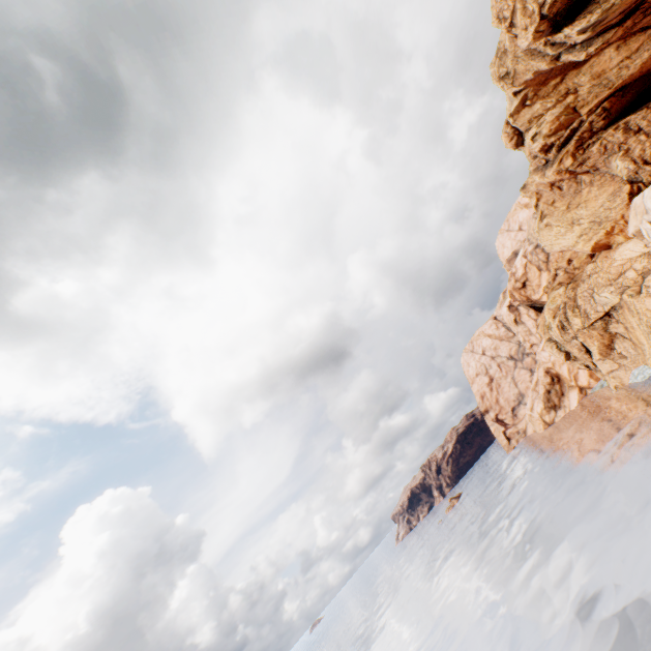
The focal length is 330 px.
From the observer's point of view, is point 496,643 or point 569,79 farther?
point 569,79

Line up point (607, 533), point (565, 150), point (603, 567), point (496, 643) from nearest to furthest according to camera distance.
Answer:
point (603, 567) → point (607, 533) → point (496, 643) → point (565, 150)

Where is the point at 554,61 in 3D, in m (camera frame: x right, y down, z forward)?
(20.88, -24.06, 30.33)

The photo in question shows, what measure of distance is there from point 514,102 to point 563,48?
11.3 metres

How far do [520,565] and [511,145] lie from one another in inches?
2018

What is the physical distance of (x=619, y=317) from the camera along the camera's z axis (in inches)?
1888

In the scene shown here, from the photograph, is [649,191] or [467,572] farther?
[467,572]

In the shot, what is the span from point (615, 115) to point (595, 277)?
76.3 feet

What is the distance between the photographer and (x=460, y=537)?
65.5 m

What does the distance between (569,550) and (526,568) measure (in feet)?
20.8

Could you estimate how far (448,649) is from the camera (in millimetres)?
33772

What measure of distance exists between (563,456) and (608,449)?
41.9 ft

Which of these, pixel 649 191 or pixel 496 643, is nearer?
pixel 496 643

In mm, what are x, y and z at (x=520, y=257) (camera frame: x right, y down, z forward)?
(44626, -15628, 76084)

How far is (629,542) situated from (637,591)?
446 cm

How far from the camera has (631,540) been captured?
2224 cm

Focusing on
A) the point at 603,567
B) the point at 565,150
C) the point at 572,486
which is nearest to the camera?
the point at 603,567

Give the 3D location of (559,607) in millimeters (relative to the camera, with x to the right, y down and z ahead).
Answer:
(16645, 20021, 23577)

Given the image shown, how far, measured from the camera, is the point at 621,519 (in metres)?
25.0

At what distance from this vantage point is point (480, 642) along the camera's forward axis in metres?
29.4

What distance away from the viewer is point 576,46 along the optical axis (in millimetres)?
28161

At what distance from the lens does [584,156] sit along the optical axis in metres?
41.3

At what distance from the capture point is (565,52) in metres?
29.0
